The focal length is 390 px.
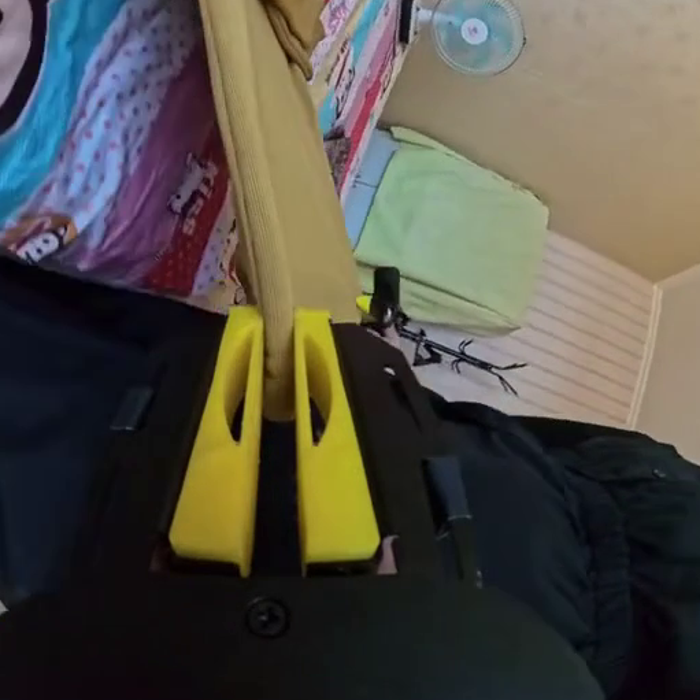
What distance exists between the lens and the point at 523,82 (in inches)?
54.28

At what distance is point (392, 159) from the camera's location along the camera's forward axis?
76.53 inches

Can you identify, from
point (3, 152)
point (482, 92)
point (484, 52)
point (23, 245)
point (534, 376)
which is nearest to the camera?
point (3, 152)

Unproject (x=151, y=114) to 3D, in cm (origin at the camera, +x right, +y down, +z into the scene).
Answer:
(-19.3, -23.7, 30.6)

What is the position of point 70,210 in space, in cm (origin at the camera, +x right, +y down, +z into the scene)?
(-24.3, -12.1, 26.5)

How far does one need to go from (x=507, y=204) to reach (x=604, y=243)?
2.571 ft

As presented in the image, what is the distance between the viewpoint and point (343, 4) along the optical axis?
1.965 ft

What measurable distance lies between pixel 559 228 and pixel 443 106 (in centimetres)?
111.0

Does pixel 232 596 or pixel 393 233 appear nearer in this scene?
pixel 232 596

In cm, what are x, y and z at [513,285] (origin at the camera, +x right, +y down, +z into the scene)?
(89.3, -33.2, 200.4)

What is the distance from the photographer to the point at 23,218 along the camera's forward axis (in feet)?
0.741

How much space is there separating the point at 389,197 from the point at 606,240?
1.451 m

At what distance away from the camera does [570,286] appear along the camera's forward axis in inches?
87.29

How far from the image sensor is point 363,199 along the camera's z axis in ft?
6.342

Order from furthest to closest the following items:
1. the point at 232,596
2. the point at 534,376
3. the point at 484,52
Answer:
the point at 534,376 > the point at 484,52 > the point at 232,596

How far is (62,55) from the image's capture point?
7.05 inches

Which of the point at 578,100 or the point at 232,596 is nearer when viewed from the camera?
the point at 232,596

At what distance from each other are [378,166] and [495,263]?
0.815 metres

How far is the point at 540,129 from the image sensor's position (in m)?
1.597

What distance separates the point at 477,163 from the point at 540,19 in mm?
973

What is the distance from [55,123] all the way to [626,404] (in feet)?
9.465

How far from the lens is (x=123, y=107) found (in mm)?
268

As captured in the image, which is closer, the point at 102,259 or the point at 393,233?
the point at 102,259
